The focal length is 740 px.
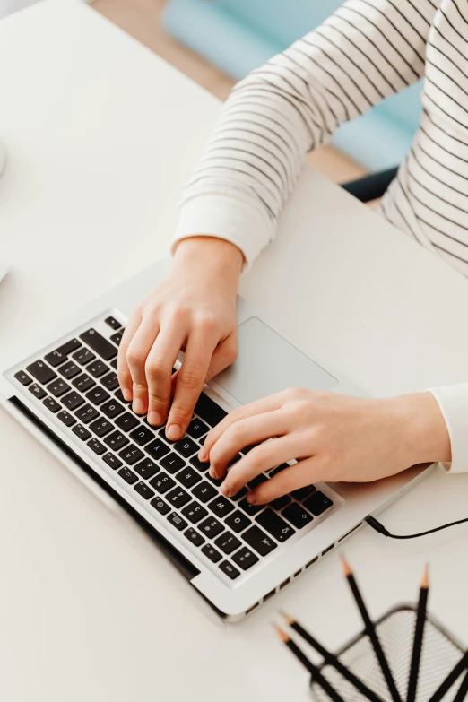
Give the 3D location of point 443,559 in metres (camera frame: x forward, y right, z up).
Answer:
(0.57, 0.16, -0.16)

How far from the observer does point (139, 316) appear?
68 centimetres

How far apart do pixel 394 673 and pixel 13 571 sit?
11.1 inches

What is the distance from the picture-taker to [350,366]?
690mm

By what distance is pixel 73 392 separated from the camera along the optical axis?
642 millimetres

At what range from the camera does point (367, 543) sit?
58 cm

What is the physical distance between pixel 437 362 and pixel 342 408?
13 centimetres

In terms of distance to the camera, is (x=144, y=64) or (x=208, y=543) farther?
(x=144, y=64)

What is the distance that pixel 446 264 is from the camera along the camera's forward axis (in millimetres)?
771

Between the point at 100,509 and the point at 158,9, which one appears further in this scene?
the point at 158,9

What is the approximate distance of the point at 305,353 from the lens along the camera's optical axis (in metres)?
0.68

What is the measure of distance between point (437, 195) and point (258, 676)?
563 mm

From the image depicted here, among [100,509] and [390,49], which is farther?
[390,49]

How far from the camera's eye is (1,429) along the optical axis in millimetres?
634

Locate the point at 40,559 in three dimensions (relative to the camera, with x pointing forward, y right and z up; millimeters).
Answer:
(557, -146, -158)

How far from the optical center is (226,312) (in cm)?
69

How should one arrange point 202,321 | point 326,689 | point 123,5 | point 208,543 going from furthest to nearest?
point 123,5 → point 202,321 → point 208,543 → point 326,689

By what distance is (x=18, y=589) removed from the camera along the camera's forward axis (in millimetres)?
542

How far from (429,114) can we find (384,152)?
0.93m

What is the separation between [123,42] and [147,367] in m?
0.53

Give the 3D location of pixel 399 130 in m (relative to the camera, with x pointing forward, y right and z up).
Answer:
(1.78, 0.40, 0.53)

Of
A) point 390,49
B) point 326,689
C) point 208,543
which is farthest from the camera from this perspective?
point 390,49

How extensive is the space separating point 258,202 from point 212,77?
141 centimetres
